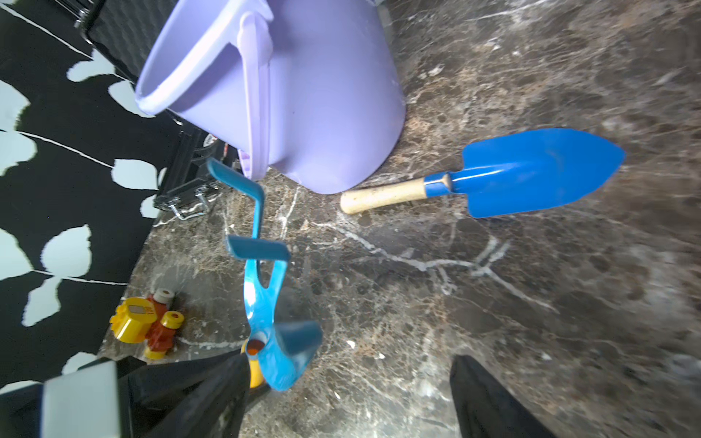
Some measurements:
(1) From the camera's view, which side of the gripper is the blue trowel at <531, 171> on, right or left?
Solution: right
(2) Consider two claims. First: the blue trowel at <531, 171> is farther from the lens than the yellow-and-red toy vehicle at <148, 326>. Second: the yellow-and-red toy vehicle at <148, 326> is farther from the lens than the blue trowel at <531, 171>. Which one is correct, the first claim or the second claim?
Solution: the second claim
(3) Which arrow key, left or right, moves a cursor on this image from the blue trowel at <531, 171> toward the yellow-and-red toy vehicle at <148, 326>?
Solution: left
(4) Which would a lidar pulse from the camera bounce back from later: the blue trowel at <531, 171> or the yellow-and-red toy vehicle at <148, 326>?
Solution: the yellow-and-red toy vehicle
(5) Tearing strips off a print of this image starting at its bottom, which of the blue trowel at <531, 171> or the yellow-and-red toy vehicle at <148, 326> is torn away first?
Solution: the yellow-and-red toy vehicle
